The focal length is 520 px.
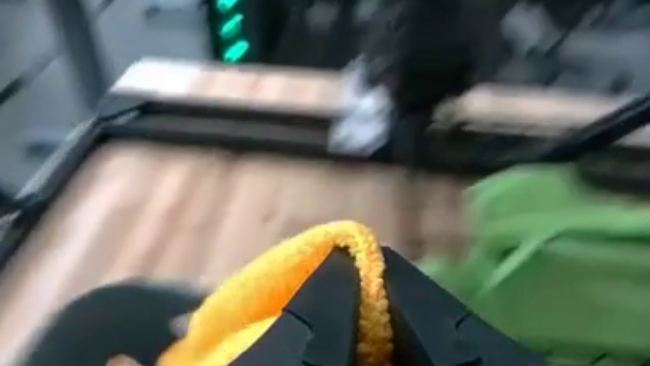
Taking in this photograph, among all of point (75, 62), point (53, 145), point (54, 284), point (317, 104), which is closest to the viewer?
point (54, 284)

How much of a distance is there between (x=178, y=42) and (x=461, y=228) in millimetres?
2488

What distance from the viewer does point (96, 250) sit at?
491mm

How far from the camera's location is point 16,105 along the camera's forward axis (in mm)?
2316

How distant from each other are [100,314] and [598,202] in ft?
1.194

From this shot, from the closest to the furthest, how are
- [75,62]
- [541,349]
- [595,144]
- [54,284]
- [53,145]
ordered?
[541,349] < [54,284] < [595,144] < [75,62] < [53,145]

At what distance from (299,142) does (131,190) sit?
0.194 meters

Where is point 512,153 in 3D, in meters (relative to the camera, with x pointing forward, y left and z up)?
(0.579, -0.210, 0.033)

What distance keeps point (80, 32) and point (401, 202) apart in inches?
55.63

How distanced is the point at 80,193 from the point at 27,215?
0.193 ft

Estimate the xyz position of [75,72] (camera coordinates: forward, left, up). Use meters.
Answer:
(1.677, 0.823, 0.364)

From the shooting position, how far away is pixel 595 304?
0.342 m

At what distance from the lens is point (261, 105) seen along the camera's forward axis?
0.659 metres

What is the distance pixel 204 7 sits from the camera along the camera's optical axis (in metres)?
2.136

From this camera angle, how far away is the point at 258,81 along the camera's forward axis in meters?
0.711

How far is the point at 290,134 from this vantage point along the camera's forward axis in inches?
24.06

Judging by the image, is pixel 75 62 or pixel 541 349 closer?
pixel 541 349

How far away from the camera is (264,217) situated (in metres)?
0.528

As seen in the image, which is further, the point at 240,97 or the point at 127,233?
the point at 240,97

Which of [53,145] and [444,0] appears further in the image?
[53,145]

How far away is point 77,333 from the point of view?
31.2 cm

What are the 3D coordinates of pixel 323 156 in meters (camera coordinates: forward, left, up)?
(0.593, 0.002, 0.030)

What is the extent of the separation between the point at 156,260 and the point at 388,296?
0.437 meters
